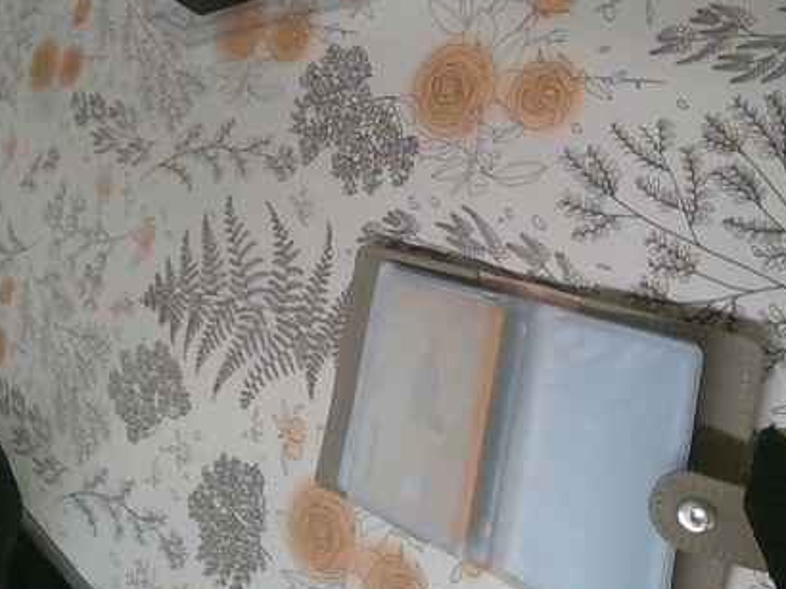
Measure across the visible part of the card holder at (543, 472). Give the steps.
Physical size ≈ 9.8 cm
Edge pixels: (512, 579), (589, 300)
Apparent size = √((589 - 512)² + (579 - 300)²) = 289 px
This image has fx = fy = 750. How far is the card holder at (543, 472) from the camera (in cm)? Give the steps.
Distance from the camera = focal length · physical size / apparent size = 750 · 9.8 / 289 = 25.4 cm
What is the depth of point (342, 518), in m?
0.312
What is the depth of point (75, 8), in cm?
52.1
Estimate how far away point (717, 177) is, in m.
0.238
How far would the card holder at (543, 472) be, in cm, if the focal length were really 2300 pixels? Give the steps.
Distance from the camera = focal length · physical size / apparent size = 2300 · 9.8 / 289 = 78.0 cm
